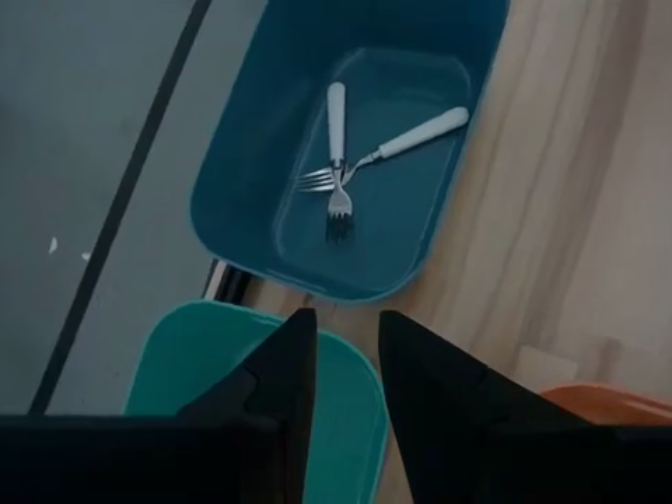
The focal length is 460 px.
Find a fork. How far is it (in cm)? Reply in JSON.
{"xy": [340, 223], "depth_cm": 42.8}
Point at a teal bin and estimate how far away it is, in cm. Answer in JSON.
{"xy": [409, 49], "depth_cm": 43.5}
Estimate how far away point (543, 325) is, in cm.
35.9
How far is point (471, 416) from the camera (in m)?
0.06
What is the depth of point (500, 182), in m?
0.39
